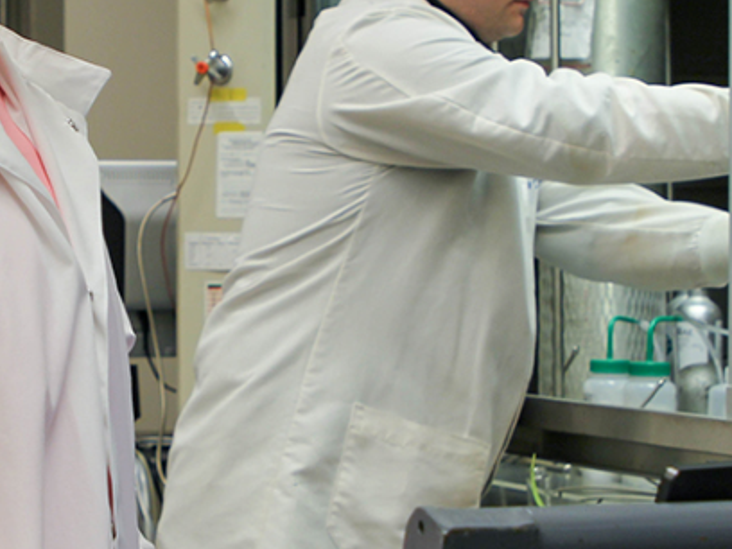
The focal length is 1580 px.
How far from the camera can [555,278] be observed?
259 cm

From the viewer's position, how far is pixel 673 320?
2.46 metres

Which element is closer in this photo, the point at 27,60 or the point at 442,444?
the point at 27,60

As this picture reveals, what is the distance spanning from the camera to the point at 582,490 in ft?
8.26

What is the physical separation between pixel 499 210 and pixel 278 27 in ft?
2.99

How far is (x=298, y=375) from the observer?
6.76 feet

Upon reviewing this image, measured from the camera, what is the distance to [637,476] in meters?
2.24

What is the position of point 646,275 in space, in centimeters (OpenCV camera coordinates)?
(38, 0, 218)

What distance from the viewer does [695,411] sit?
223 centimetres

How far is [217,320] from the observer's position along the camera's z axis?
2.19m

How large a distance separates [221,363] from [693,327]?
2.49ft

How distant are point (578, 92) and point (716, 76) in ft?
2.13

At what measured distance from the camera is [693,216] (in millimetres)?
2132

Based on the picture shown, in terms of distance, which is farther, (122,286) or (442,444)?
(122,286)

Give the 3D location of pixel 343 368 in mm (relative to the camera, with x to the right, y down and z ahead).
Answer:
(-29, 121, 2038)

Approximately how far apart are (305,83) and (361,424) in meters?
0.48

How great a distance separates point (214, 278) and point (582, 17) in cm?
83

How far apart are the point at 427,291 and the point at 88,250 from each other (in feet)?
3.23

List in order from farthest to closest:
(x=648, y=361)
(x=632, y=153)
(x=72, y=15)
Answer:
(x=72, y=15), (x=648, y=361), (x=632, y=153)

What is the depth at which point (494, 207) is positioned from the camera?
6.83 ft

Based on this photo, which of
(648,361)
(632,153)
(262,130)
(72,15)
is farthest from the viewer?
(72,15)

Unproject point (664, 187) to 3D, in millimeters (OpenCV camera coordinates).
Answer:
(506, -148, 2691)

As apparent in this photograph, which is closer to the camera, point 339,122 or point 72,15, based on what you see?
point 339,122
